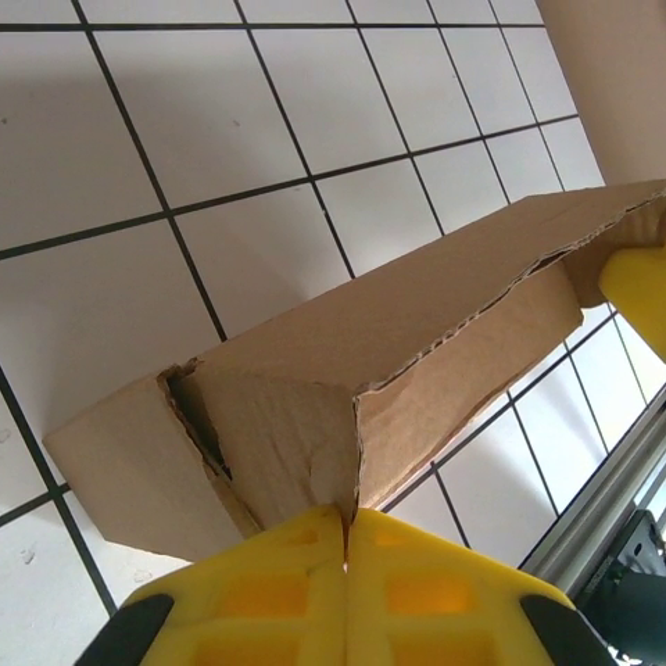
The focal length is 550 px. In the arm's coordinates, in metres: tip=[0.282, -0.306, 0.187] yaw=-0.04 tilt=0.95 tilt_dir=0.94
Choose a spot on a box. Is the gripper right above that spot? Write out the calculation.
Box: pixel (328, 403)
Going straight down, the gripper lands at: (206, 522)
Error right in the image ≈ -0.013 m (measured parallel to the ground, though from here the point appears right of the landing spot)
Error up in the image ≈ 0.020 m
Image right, in the arm's axes = (cos(yaw), sin(yaw)) = (cos(-0.04), sin(-0.04)) = (0.999, -0.040)
Image up, in the arm's axes = (-sin(yaw), cos(yaw)) = (0.040, 0.999)
Move = error right * image right + error up * image up = -0.013 * (0.999, -0.040) + 0.020 * (0.040, 0.999) = (-0.012, 0.021) m
New position = tip + move = (0.282, -0.306) + (-0.012, 0.021) = (0.270, -0.285) m
Length of the move = sqrt((-0.012)^2 + 0.021^2) = 0.024 m
Lined up (within 0.02 m)? 0.024 >= 0.02, so no
